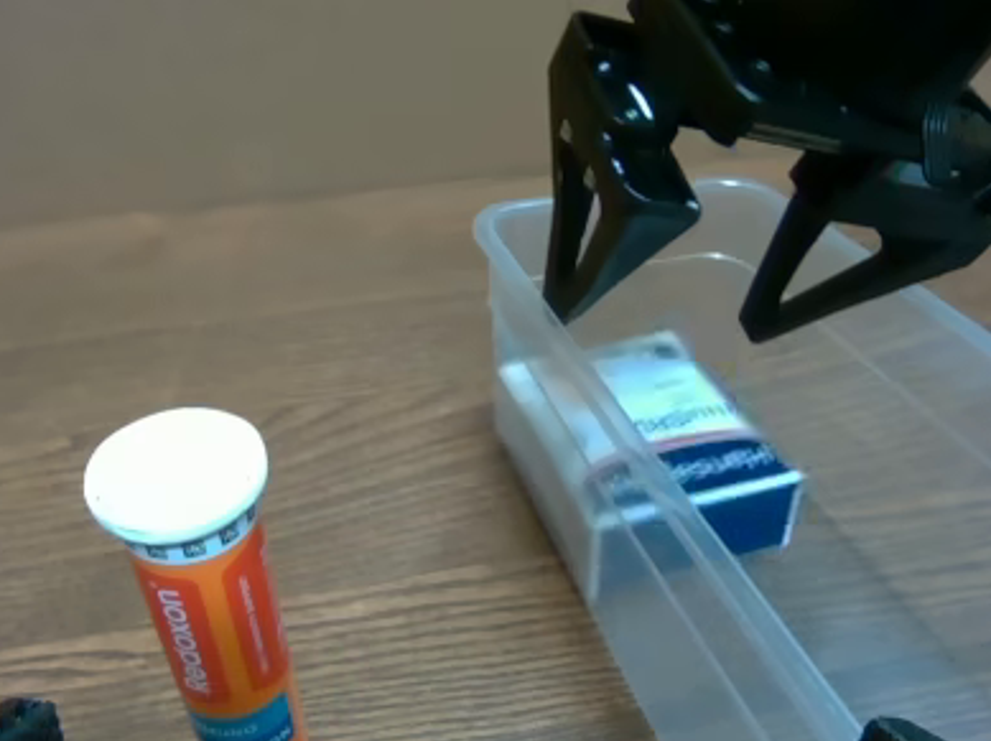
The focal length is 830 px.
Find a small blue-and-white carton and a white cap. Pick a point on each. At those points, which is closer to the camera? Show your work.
Small blue-and-white carton: pixel (694, 441), depth ≈ 29.5 cm
White cap: pixel (177, 474), depth ≈ 15.4 cm
Depths: 15.4 < 29.5
Answer: white cap
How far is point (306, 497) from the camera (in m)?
0.347
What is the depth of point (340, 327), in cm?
45.1
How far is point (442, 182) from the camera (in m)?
0.603
